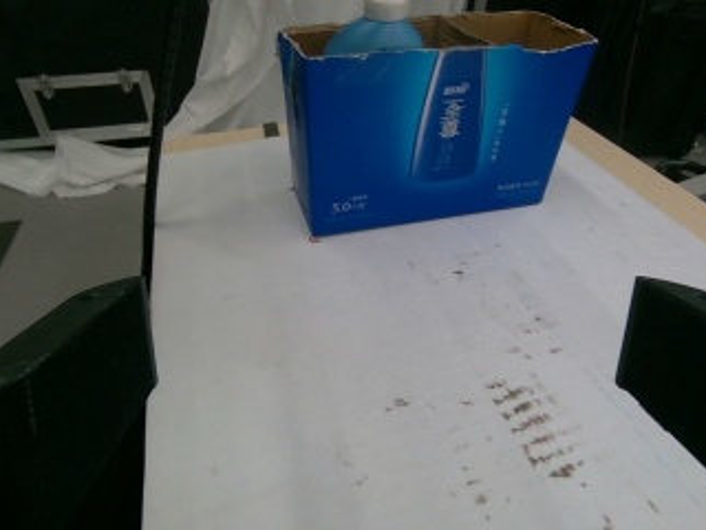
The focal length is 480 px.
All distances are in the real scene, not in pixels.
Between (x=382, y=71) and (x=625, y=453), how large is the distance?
30.7 centimetres

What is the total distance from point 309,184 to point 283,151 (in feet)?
0.644

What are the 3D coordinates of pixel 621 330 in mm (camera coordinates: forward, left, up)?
(370, -205, -50)

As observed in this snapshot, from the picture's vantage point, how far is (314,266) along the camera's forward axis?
424 millimetres

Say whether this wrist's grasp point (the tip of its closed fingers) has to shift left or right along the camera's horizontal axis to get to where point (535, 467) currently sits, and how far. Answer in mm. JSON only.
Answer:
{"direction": "right", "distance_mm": 102}

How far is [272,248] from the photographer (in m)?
0.443

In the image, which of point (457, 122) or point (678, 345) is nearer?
point (678, 345)

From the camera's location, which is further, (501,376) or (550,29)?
(550,29)

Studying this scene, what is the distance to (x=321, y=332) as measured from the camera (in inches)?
14.38

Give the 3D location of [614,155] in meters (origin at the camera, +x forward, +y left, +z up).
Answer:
(0.607, -0.328, 0.137)

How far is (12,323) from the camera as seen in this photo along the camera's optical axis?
1.248 metres

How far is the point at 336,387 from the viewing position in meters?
0.327

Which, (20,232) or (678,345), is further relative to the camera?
(20,232)

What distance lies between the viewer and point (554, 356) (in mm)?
350

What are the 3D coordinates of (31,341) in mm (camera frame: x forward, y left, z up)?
(64, 44, -10)

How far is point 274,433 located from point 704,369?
263 mm

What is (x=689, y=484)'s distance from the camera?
280 mm

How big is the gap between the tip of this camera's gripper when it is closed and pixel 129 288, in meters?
0.054

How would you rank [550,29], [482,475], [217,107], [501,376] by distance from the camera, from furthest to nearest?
[217,107] → [550,29] → [501,376] → [482,475]

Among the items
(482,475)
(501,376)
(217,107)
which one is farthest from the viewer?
(217,107)

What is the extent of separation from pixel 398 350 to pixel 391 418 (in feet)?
0.186

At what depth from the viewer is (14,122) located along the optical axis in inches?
68.38

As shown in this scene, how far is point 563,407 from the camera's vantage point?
0.318 meters

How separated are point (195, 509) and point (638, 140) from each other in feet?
6.723

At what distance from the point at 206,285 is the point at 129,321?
332 mm

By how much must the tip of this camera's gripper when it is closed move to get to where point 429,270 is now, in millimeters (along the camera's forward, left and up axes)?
(309, -60, 2)

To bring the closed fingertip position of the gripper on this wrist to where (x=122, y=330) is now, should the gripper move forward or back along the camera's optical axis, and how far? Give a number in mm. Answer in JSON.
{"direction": "back", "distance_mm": 33}
